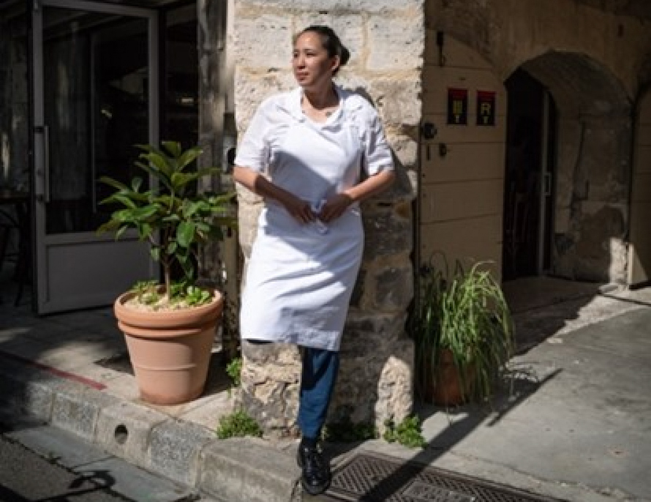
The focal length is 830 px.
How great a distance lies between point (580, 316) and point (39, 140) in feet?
14.5

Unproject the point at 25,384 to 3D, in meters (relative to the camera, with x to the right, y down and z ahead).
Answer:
(-1.77, 0.79, 4.90)

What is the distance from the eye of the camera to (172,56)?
6.82m

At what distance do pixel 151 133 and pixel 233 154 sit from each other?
90.9 inches

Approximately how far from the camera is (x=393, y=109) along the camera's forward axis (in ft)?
12.6

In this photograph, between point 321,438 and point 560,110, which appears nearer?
point 321,438

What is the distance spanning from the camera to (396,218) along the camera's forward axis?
3.92m

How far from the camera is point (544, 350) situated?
559 cm

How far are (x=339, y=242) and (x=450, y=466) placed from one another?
1137 millimetres

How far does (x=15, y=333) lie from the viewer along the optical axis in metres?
6.00

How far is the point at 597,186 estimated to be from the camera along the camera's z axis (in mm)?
7742

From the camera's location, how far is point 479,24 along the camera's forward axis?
18.9 ft

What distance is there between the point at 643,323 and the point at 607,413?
2314mm

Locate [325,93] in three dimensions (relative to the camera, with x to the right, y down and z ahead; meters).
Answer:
(0.00, -0.64, 3.40)

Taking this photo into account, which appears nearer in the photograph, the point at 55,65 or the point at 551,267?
the point at 55,65

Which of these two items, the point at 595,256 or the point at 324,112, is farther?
the point at 595,256

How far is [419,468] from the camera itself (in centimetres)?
363

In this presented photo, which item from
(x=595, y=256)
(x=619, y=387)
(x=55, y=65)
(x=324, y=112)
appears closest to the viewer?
(x=324, y=112)

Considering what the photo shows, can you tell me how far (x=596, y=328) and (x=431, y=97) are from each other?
225 cm

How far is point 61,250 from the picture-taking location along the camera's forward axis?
21.4ft

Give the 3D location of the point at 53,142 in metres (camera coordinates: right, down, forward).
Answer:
(-2.17, -0.87, 6.64)

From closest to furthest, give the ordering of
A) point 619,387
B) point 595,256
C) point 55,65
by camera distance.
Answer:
point 619,387 < point 55,65 < point 595,256

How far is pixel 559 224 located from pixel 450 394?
4.16 m
